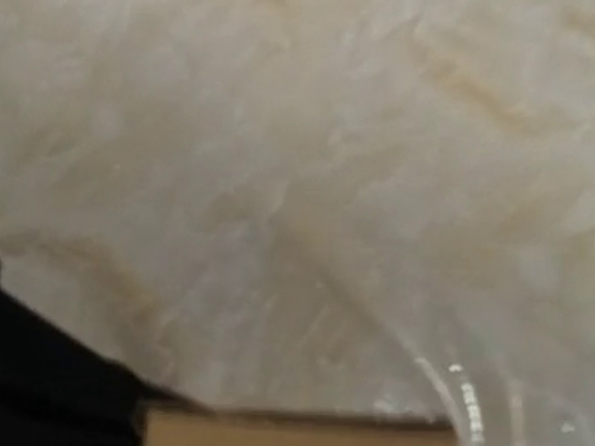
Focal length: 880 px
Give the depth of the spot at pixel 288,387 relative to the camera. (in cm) I'd estimate 28.6cm.
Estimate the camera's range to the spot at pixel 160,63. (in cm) 35.4cm from the camera.
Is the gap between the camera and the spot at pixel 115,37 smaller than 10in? no
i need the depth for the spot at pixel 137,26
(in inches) The spot at pixel 137,26 sits about 14.4in away.
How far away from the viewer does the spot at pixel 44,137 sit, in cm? Depth: 34.8cm.
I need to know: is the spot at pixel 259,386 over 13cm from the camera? yes
